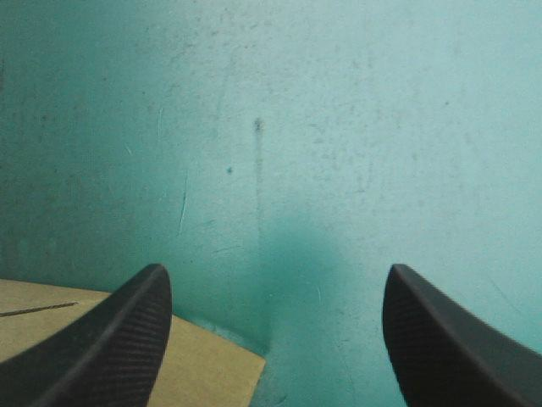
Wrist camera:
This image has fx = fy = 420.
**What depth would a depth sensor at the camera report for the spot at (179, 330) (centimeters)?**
28 centimeters

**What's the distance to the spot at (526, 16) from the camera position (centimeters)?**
30 centimeters

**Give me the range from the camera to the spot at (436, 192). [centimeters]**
29 centimeters

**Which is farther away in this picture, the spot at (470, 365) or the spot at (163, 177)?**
The spot at (163, 177)

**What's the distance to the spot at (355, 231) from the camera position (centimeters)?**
29 centimeters

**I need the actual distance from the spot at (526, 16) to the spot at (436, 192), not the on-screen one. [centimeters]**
14 centimeters

